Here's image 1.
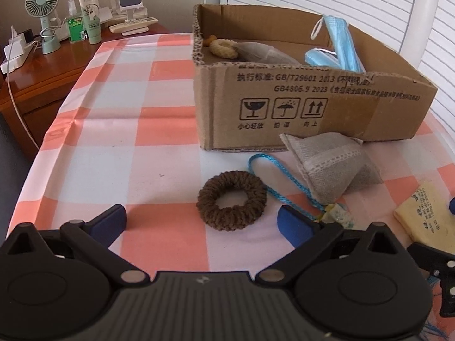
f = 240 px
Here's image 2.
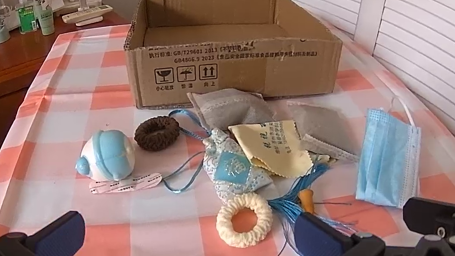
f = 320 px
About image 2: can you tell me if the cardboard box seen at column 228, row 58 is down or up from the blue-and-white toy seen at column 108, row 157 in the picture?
Up

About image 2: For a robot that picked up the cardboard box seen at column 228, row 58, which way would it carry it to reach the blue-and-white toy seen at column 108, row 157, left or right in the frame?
Left

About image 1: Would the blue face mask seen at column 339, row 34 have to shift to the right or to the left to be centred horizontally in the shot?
Left

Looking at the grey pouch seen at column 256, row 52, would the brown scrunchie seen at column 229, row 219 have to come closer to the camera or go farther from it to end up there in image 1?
Farther

